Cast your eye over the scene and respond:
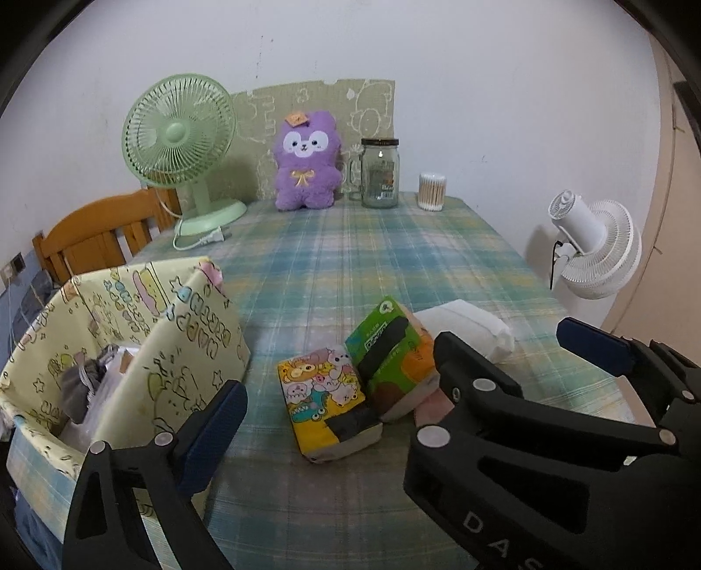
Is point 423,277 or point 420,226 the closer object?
point 423,277

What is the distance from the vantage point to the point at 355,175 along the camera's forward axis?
544 mm

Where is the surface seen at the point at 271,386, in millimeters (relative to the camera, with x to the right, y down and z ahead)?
(-63, 61, 195)

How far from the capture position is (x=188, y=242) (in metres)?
0.426

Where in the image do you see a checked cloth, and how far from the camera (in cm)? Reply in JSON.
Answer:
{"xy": [394, 264], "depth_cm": 33.1}

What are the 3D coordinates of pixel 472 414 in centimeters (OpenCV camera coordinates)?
(3.3, 3.0, 6.6)

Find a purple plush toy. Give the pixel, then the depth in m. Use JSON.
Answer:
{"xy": [306, 162], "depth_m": 0.458}

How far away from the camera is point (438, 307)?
22.9 centimetres

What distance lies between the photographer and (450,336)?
0.345 feet

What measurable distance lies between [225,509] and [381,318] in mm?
167

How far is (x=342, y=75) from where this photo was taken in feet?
1.369

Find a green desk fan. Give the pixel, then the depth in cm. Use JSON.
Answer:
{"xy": [180, 145], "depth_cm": 32.0}

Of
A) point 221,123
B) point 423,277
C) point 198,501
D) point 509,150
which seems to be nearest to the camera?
point 198,501

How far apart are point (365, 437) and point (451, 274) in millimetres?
230

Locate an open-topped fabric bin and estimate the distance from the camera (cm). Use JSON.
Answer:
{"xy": [167, 350], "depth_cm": 10.5}

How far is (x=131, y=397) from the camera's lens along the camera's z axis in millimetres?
77

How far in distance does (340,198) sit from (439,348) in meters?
0.523

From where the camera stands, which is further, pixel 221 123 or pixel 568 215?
pixel 568 215

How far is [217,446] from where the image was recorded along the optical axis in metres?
0.078

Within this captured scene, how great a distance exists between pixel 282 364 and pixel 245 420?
50 millimetres

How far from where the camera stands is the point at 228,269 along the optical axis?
0.337 metres

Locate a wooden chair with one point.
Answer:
(100, 232)

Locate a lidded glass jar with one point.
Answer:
(380, 173)
